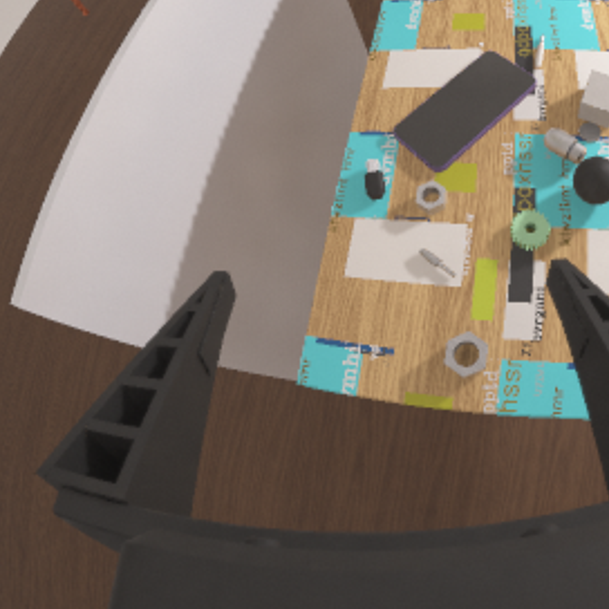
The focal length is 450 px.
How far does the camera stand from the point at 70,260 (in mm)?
457

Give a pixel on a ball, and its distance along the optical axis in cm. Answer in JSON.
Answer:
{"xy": [596, 180], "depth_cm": 29.1}

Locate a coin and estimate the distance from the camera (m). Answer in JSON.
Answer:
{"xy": [589, 133], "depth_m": 0.334}

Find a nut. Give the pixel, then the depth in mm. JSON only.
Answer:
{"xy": [466, 341], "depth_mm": 336}

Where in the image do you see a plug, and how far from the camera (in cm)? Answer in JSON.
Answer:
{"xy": [375, 180], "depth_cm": 40.0}

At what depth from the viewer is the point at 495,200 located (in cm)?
36.3

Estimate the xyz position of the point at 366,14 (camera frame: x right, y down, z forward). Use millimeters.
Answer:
(213, -1148, 1505)

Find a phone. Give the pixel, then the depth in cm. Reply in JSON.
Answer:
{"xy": [464, 110], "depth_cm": 38.5}

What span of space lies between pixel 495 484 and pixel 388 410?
339 millimetres

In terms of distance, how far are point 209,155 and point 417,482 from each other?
0.915m

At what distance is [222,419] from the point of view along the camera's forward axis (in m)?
1.339

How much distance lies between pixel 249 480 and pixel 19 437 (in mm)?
1213

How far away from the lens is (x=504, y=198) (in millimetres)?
360

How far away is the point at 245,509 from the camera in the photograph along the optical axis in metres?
1.249

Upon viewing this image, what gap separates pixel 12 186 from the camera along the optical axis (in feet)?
7.319

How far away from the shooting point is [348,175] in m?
0.429

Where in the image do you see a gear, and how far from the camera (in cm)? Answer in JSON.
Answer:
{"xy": [525, 225], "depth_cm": 33.9}

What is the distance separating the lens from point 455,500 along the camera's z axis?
40.64 inches

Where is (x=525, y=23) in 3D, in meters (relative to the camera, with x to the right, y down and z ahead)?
(0.244, -0.311, 0.385)
